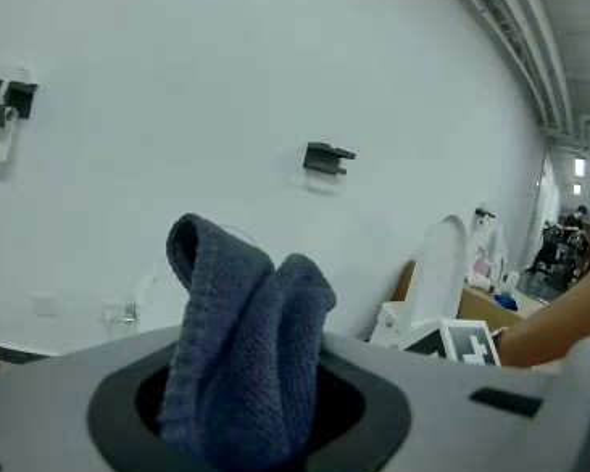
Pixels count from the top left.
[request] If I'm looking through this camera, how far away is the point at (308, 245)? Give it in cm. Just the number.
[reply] 103.5
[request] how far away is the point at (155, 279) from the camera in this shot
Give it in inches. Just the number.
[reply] 18.5
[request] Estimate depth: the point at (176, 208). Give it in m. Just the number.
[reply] 0.713
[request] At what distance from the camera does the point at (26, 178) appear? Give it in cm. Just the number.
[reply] 43.4
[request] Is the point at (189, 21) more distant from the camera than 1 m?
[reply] no
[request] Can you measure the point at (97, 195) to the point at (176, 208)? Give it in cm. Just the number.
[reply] 25.3
